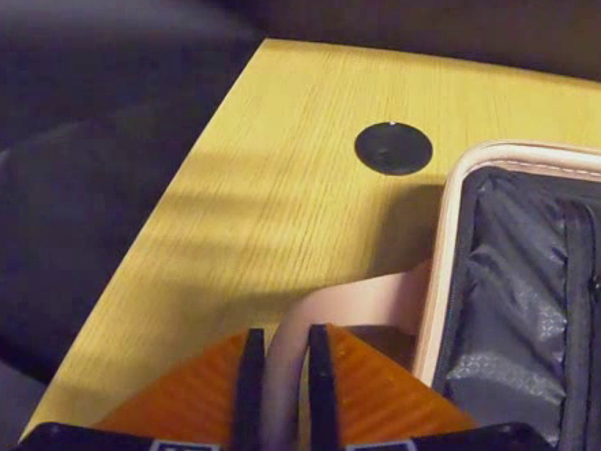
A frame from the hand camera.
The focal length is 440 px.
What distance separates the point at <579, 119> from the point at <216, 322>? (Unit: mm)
336 millimetres
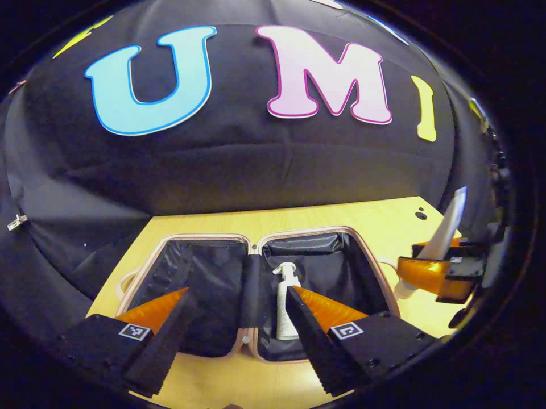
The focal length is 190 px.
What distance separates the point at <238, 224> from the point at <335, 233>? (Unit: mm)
300 millimetres
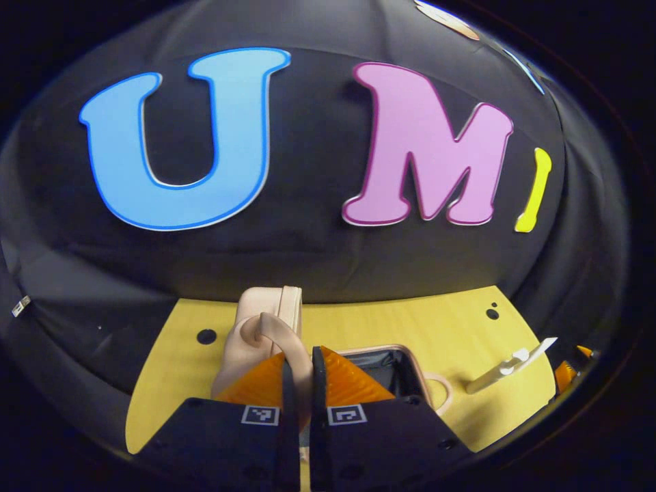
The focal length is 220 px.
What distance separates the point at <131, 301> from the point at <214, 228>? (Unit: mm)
468 millimetres
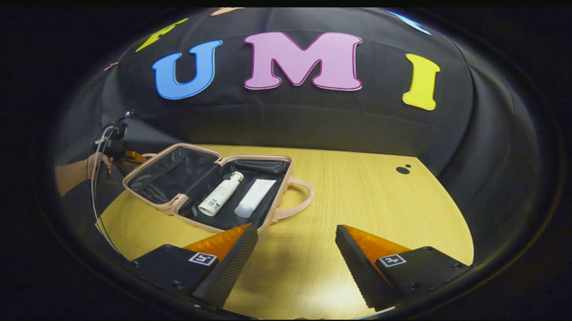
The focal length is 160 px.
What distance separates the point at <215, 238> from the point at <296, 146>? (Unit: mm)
535 millimetres
